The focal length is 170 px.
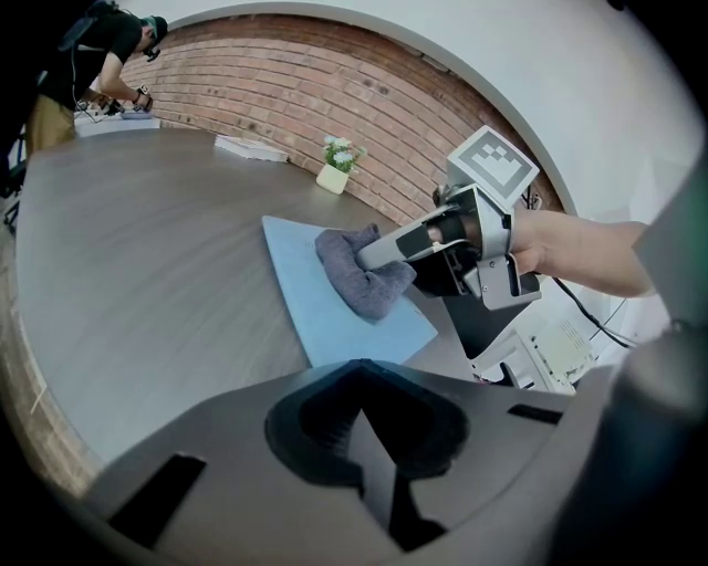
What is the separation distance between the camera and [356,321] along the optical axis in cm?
14.7

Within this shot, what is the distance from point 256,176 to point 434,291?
423mm

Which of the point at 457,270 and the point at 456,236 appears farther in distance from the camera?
the point at 457,270

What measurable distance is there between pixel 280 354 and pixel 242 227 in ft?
0.507

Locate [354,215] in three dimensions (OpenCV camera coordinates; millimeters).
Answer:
(-6, -181, 441)

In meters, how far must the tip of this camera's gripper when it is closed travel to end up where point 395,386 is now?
0.040

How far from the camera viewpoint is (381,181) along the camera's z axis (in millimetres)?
626

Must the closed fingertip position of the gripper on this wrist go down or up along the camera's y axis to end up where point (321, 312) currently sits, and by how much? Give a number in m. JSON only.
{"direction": "up", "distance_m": 0.027}

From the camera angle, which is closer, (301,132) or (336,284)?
(336,284)

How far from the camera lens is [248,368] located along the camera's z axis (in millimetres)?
82

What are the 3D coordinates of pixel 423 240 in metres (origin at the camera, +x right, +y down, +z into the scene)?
(0.055, -0.033, 0.131)

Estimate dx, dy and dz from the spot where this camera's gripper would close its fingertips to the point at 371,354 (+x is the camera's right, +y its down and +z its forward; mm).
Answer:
(4, 9, 25)

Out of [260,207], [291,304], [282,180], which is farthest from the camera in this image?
[282,180]

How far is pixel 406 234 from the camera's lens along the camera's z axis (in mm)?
136

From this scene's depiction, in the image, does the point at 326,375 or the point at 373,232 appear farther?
the point at 373,232

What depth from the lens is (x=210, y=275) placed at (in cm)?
10.7

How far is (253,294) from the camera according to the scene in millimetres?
120

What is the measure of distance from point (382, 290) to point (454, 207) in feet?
0.308

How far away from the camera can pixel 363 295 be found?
151 millimetres

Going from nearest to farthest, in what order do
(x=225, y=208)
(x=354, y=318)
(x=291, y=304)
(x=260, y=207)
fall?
(x=291, y=304)
(x=354, y=318)
(x=225, y=208)
(x=260, y=207)

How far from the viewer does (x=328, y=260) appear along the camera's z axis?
0.548ft

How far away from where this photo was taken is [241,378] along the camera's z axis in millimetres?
76

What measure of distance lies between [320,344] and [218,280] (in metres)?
0.094

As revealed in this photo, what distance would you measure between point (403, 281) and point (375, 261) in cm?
3.2

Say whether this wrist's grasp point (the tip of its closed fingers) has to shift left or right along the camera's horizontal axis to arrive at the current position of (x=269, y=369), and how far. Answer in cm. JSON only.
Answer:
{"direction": "left", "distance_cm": 6.1}

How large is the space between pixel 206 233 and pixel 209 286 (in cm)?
7.2

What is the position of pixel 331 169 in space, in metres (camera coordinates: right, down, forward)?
(-0.085, -0.370, 0.494)
